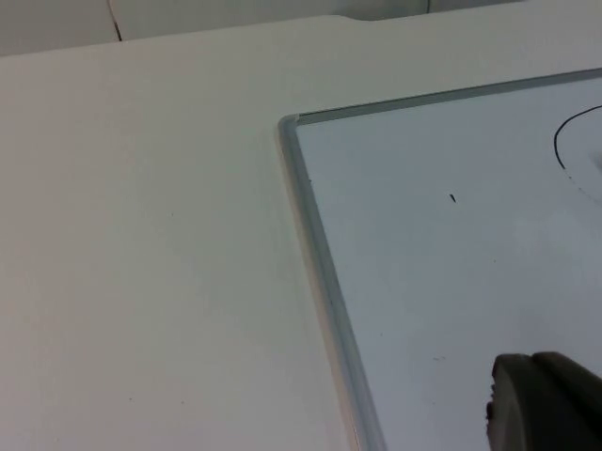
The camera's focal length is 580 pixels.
[INFO] the point at 199,177 farther than the point at 72,280 by: 7.5 centimetres
[INFO] the point at 219,85 → the point at 473,326 length: 38.5 centimetres
[INFO] range to the point at 473,326: 43.3 centimetres
[INFO] estimated depth of the point at 219,85: 64.3 centimetres
